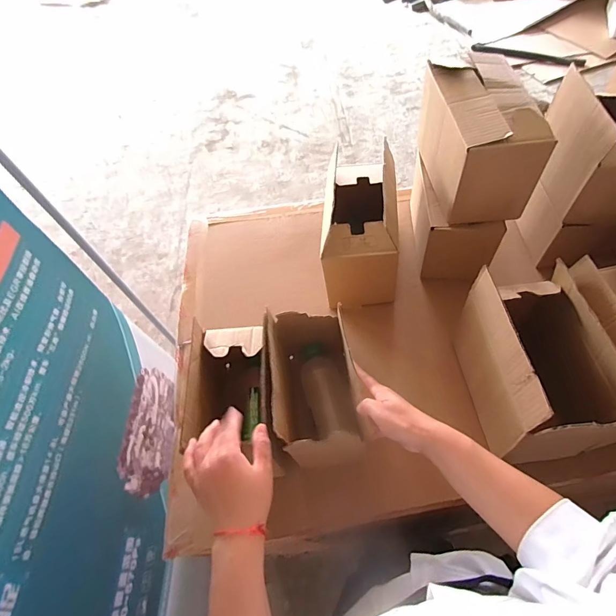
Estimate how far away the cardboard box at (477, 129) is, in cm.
65.3
